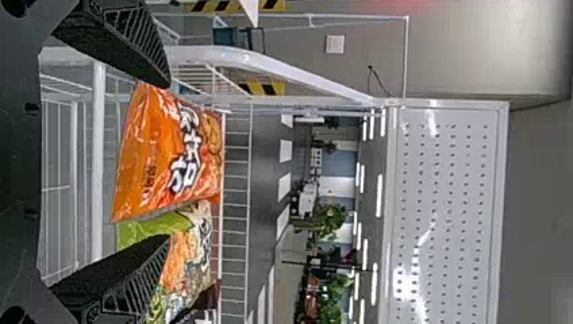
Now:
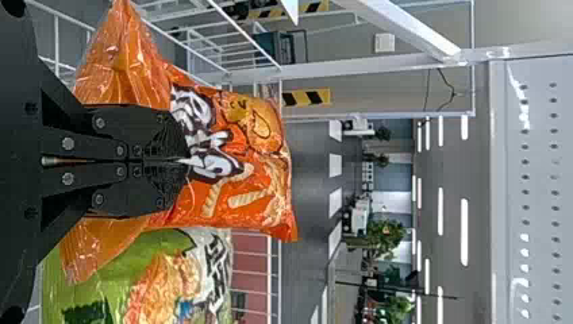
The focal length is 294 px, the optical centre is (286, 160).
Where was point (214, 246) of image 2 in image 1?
[204, 226]
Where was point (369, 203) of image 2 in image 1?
[316, 187]
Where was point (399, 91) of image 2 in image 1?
hidden
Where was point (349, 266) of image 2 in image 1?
[295, 247]
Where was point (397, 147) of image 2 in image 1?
[345, 135]
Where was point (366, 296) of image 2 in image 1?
[310, 274]
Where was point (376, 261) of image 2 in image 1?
[320, 241]
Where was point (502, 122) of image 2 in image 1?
[394, 146]
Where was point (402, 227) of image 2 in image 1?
[345, 210]
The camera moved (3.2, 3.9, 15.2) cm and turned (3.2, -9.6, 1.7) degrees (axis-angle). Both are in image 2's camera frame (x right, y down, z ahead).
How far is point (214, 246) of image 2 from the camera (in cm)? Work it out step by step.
Match in image 1: (204, 226)
Lens distortion: small
With the camera's turn undone = (204, 226) rotated by (-3.2, 9.6, -1.7) degrees = (257, 243)
Disparity in x = 257 - 214 = 43 px
Pixels from centre = 257 - 286 = -29 px
Depth = (focal length * move right - pixels from centre * move ahead) / disparity = (294 * 3.2 - (-29) * 15.2) / 43 = (940.8 - (-440.8)) / 43 = 1381.6 / 43 = 32.1 cm
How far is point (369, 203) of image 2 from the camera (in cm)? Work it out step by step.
Match in image 1: (316, 187)
Lens distortion: small
With the camera's turn undone = (316, 187) rotated by (-3.2, 9.6, -1.7) degrees = (369, 203)
Disparity in x = 369 - 369 = 0 px, too small to triangulate
Depth by eye ≈ 794.5 cm
